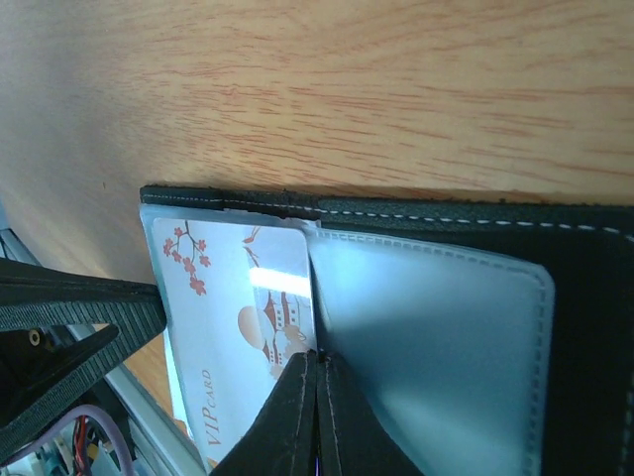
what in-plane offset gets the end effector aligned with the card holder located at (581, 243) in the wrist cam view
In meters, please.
0.037 meters right, then 0.048 meters up
